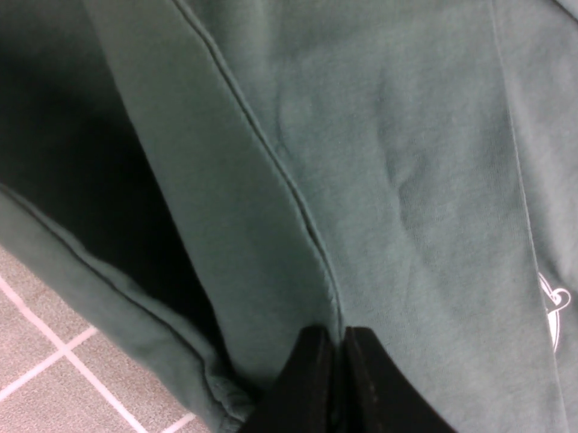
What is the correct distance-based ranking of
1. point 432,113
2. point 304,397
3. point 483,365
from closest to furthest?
point 304,397
point 432,113
point 483,365

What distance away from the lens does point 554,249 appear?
8.13 inches

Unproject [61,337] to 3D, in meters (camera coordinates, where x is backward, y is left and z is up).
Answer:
(-0.191, 0.077, -0.041)

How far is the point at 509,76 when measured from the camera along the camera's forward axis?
0.625 ft

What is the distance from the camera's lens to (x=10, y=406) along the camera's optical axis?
7.61 inches

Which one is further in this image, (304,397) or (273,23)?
(273,23)

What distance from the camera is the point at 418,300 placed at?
0.202 meters

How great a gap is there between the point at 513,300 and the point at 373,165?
0.079 meters

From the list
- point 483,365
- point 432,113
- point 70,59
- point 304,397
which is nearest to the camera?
point 304,397

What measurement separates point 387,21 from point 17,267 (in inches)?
5.74

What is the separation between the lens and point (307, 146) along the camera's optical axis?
0.608ft

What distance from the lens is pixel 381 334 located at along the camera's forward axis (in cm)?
20.2

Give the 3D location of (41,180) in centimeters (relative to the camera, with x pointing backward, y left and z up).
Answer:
(-17.2, 7.5, 1.1)

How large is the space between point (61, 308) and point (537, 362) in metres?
0.181

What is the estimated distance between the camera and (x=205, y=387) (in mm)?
186

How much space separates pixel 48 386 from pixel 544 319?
0.610 ft

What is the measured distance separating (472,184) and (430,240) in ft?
0.083

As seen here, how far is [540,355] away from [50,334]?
18.4 centimetres

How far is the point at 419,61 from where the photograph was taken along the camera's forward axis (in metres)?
0.185

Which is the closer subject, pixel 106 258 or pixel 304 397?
pixel 304 397

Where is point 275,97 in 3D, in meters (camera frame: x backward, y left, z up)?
(-0.180, 0.004, 0.039)

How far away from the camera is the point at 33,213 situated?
0.565 ft

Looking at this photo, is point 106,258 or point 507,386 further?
point 507,386
